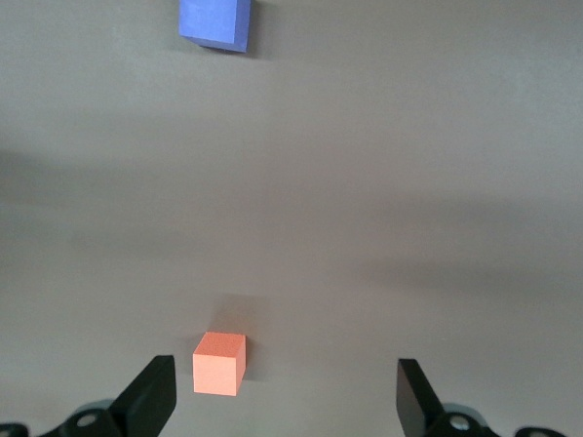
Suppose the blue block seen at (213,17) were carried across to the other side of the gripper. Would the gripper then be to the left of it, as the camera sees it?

yes

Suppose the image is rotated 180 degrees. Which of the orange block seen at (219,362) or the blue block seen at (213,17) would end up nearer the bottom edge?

the blue block

